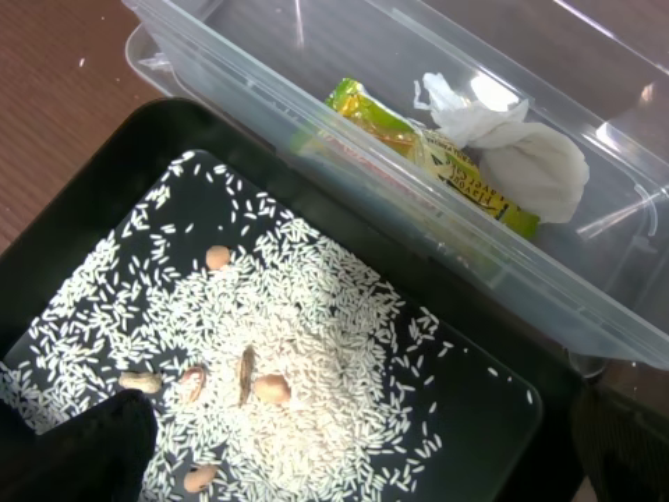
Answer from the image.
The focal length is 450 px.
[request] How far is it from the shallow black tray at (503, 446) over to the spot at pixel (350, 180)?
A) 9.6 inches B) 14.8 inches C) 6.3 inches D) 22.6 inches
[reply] C)
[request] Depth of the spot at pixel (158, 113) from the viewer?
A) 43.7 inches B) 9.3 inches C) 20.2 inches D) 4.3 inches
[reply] B)
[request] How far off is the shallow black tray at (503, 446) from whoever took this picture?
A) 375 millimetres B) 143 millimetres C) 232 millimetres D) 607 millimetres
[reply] C)
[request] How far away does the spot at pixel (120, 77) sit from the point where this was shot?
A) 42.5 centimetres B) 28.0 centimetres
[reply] B)
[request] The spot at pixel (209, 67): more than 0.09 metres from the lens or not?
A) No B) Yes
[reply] B)
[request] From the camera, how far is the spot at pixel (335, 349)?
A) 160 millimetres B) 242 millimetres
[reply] B)
